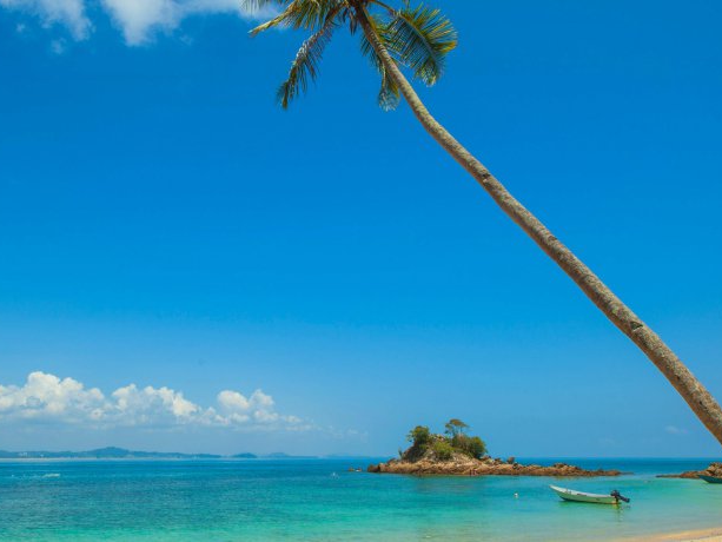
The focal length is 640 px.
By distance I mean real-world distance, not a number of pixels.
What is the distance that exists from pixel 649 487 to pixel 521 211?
56537mm

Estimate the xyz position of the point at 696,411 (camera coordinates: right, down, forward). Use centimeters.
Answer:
(273, 115, 552)

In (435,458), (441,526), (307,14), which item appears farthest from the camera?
(435,458)

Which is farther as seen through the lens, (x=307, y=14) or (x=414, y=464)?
(x=414, y=464)

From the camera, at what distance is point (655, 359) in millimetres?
5815

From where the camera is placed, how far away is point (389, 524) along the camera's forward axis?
2560cm

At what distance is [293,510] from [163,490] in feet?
77.3

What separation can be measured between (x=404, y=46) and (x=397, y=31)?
0.29 metres

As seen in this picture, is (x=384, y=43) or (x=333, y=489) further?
(x=333, y=489)

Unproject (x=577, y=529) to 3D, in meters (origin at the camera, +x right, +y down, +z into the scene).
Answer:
(7.71, 9.29, 23.84)

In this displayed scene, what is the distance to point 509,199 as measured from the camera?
734 cm

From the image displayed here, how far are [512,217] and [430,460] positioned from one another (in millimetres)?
74103

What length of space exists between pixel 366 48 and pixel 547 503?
3174 cm

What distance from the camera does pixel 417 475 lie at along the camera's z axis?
2941 inches

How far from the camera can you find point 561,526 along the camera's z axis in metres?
25.1

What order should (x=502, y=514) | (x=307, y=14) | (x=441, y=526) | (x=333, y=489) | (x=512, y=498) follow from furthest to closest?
(x=333, y=489)
(x=512, y=498)
(x=502, y=514)
(x=441, y=526)
(x=307, y=14)

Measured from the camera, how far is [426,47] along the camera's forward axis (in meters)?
11.1

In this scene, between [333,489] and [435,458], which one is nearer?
[333,489]

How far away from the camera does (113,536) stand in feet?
74.1

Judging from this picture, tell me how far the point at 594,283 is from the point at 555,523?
887 inches

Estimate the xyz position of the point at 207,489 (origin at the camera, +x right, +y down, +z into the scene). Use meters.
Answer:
(-13.00, 18.40, 53.01)

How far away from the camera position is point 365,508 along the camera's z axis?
34007mm

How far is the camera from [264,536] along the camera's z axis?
22082 mm
